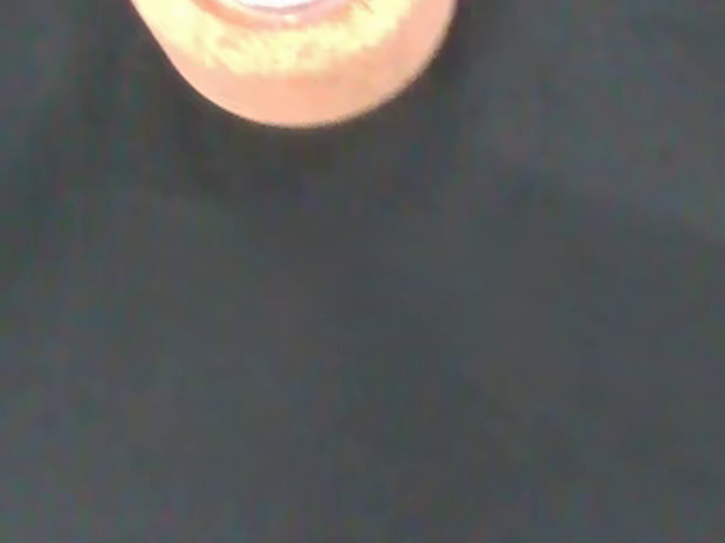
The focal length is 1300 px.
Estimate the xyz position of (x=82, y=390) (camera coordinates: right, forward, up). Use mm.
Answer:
(-68, 320, -29)

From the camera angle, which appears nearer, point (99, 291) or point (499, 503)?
point (499, 503)

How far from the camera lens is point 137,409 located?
12.47 inches

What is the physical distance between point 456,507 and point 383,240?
0.222 feet

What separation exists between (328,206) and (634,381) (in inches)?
3.39

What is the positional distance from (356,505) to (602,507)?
5.7 centimetres

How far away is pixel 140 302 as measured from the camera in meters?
0.324

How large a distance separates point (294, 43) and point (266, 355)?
7.4 centimetres

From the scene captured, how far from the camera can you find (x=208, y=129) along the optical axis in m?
0.334

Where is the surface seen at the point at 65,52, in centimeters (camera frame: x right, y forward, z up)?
(-7.6, 34.4, 5.6)

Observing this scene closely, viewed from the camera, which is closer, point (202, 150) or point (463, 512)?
point (463, 512)

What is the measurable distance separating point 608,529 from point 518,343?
48 millimetres

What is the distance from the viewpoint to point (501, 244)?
0.316 meters

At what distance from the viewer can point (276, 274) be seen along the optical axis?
32.1 centimetres

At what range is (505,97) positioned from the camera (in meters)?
0.326

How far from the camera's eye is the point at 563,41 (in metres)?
0.328

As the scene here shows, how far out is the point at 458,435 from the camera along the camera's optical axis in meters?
0.305

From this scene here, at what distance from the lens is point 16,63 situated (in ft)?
1.131

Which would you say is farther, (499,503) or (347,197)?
(347,197)

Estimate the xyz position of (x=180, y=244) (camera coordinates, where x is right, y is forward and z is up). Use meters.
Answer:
(-0.045, 0.326, 0.007)

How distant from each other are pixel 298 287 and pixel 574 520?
0.087 meters
